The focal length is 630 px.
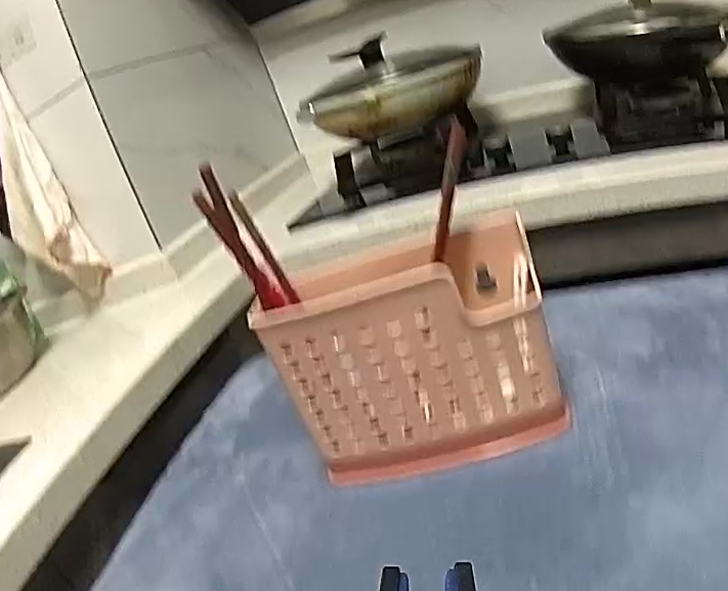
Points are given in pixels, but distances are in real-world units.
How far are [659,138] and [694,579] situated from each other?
0.708 metres

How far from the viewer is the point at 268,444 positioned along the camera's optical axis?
553 mm

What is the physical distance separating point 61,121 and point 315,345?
2.384ft

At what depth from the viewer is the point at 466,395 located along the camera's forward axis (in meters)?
0.418

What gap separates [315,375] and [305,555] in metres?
0.124

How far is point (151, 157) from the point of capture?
0.969 metres

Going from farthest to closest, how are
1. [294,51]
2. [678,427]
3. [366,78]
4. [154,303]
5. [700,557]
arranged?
[294,51] > [366,78] > [154,303] > [678,427] > [700,557]

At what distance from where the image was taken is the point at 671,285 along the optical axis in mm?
552

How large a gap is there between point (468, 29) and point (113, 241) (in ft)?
2.633

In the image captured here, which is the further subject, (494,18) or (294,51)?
(294,51)

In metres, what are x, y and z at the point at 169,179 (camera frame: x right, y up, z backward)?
(-0.320, 0.201, -1.007)

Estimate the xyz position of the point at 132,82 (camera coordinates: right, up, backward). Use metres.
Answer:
(-0.377, 0.362, -0.954)

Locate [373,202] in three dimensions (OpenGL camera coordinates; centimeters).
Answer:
(1.2, 14.1, -95.4)

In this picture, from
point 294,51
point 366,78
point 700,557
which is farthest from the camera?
point 294,51

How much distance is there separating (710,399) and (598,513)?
0.130 meters

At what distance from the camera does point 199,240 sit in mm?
1024

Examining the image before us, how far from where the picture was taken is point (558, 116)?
1166 mm

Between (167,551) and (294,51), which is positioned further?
(294,51)

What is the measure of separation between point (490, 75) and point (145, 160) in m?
0.711

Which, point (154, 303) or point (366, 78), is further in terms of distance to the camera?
point (366, 78)

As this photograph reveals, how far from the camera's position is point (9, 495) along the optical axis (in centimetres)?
52.4

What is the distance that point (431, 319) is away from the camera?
1.296ft

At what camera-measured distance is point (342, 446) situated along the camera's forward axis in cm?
45.1
